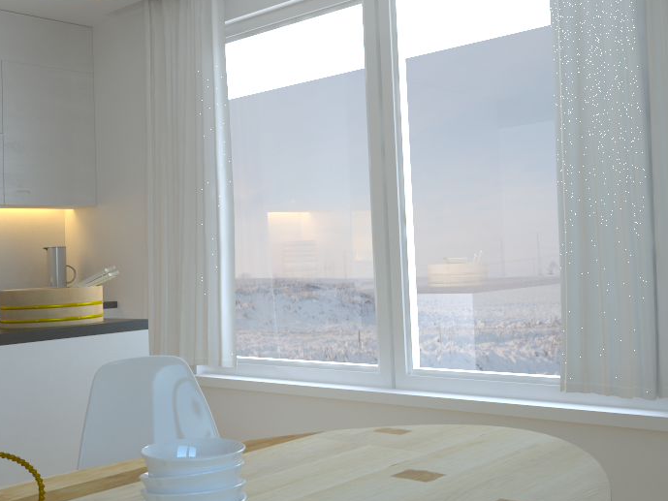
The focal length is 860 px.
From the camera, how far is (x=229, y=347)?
455 centimetres

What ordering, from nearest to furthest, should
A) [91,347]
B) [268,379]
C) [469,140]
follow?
[91,347]
[469,140]
[268,379]

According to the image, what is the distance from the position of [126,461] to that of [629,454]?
196 cm

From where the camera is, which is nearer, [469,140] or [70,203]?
[469,140]

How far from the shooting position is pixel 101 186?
5.48m

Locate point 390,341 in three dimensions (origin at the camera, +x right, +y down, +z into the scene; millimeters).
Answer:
(261, 419, 3985)

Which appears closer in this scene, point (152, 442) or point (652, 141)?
point (152, 442)

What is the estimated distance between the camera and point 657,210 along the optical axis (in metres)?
2.93

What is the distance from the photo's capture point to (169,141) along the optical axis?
4.88 meters

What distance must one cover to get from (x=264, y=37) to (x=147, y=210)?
1231 mm

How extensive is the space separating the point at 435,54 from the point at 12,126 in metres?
2.70

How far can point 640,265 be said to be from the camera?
2.96 meters

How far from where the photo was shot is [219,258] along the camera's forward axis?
180 inches

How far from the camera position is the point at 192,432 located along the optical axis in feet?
8.11

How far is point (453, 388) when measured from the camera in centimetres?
374

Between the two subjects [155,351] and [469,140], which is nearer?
[469,140]

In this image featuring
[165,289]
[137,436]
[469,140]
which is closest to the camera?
[137,436]

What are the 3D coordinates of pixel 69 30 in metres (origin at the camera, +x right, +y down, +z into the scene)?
(-1.66, -1.38, 5.41)

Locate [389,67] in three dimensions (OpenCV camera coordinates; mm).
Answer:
(256, -852, 3940)

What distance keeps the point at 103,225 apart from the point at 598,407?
3.40 m

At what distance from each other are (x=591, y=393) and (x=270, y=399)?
5.77 ft

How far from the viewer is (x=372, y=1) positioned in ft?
13.1

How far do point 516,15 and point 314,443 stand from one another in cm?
221
